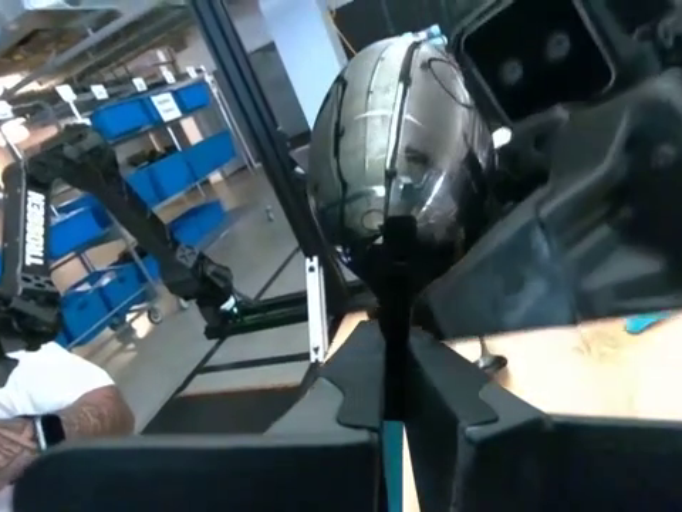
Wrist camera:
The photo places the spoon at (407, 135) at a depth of 9.8 centimetres.
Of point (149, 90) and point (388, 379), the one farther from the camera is point (149, 90).
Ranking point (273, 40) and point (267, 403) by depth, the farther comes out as point (273, 40).
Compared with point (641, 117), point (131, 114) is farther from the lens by 326.4 centimetres.
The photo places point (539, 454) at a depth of 3.9 centimetres.
